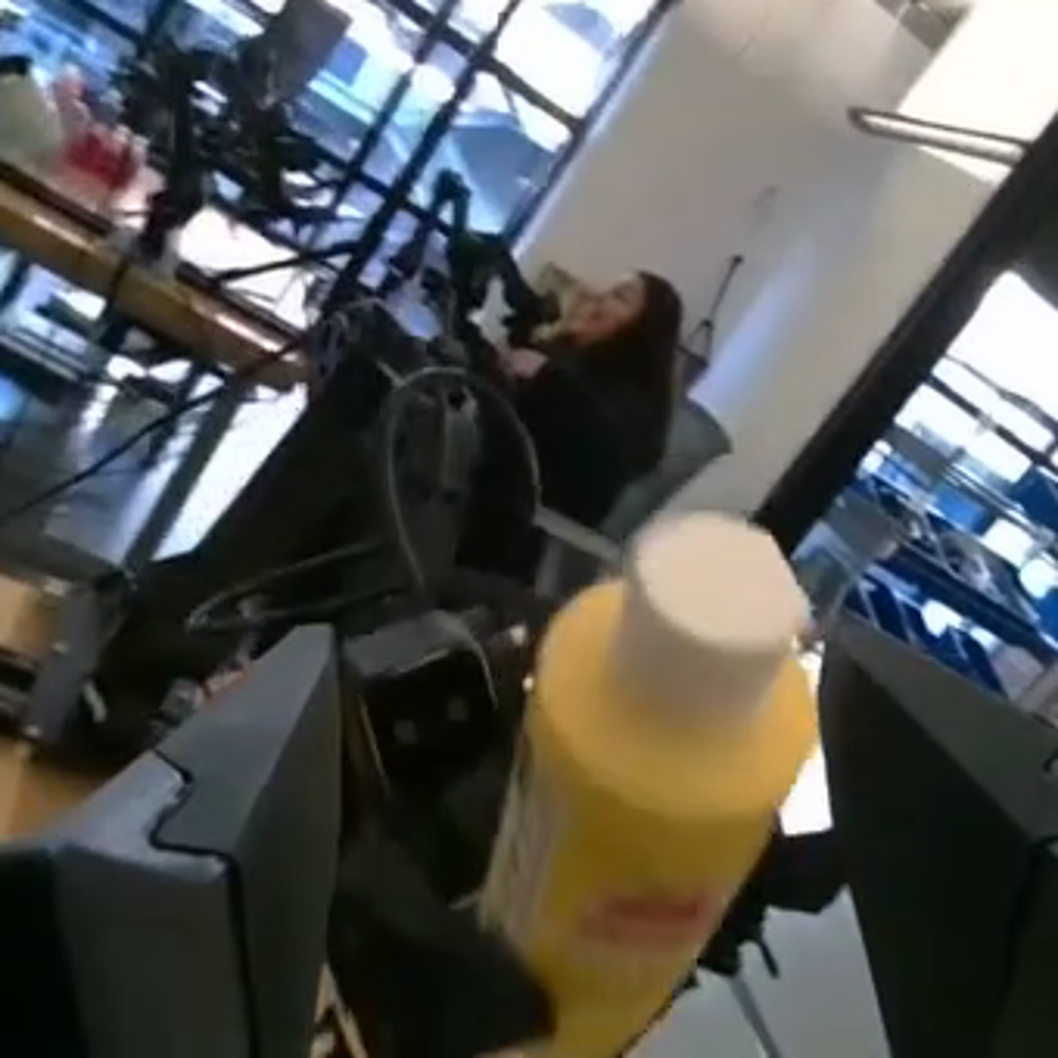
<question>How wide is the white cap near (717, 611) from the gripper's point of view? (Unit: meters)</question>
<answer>~0.025m</answer>
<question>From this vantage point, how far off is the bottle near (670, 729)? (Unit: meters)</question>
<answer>~0.153m</answer>
